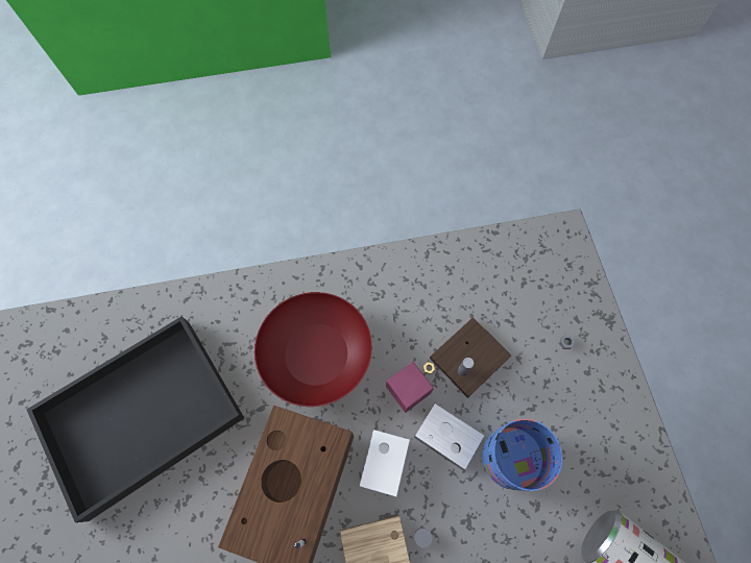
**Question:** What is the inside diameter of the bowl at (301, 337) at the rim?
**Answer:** About 0.14 metres

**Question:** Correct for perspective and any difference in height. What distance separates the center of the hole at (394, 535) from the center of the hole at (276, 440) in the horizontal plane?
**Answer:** About 0.16 metres

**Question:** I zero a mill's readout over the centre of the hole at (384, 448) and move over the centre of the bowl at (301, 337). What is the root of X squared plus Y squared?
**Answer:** About 0.15 metres

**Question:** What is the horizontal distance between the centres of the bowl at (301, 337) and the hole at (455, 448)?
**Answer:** About 0.21 metres

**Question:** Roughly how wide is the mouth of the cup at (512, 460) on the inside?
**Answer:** About 0.07 metres

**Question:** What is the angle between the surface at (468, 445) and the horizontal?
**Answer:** About 0 deg

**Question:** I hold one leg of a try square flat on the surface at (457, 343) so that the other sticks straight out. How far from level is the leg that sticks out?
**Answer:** About 90 deg

